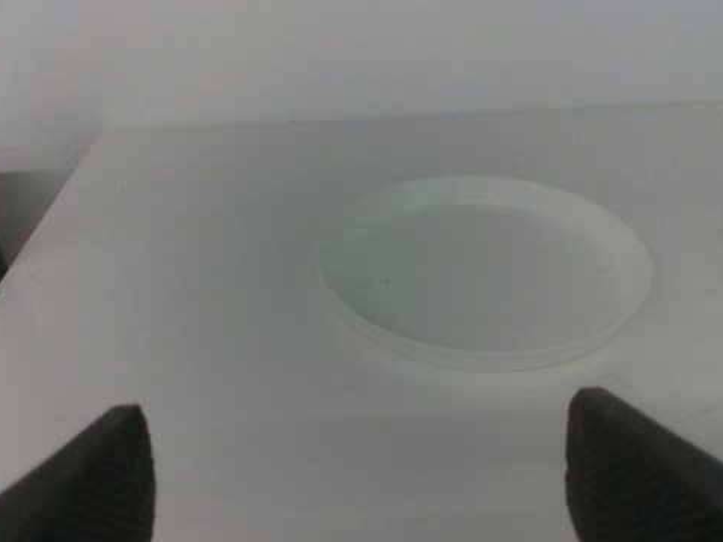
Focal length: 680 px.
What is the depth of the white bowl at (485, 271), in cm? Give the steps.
Real size ≈ 18.3 cm
Edges: (321, 274), (649, 274)
Size in the image = 649 - 321 = 328 px
Depth = focal length × real size / size in the image = 680 × 18.3 / 328 = 37.9 cm
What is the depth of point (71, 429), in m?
0.32
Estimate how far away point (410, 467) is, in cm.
28.7
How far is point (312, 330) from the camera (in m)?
0.37
